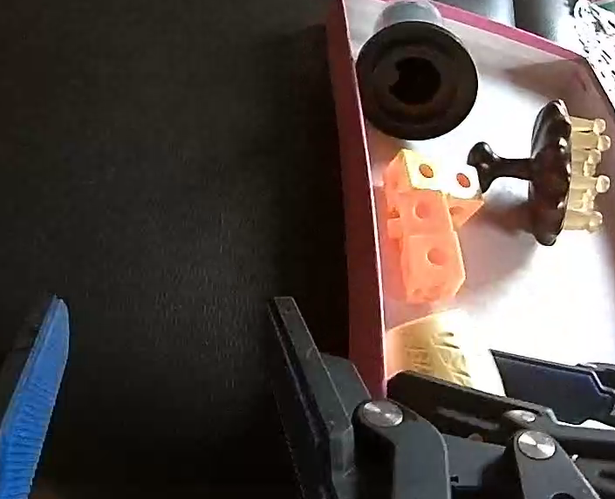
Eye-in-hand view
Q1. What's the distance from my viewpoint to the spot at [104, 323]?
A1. I'd say 17.3 centimeters.

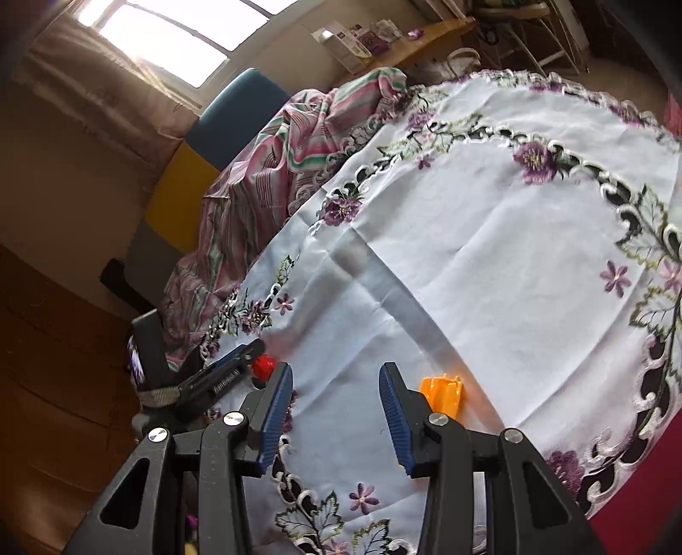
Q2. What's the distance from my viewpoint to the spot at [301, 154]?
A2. I'd say 46.7 centimeters.

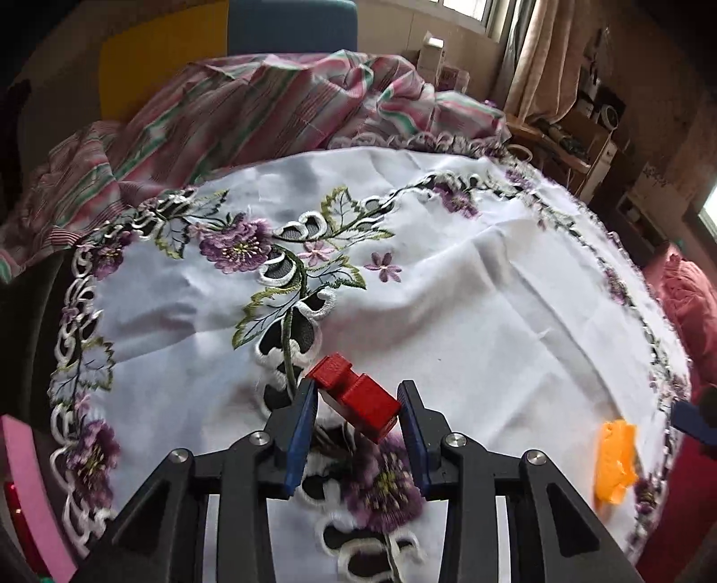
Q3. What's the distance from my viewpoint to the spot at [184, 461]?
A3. I'd say 6.4 centimeters.

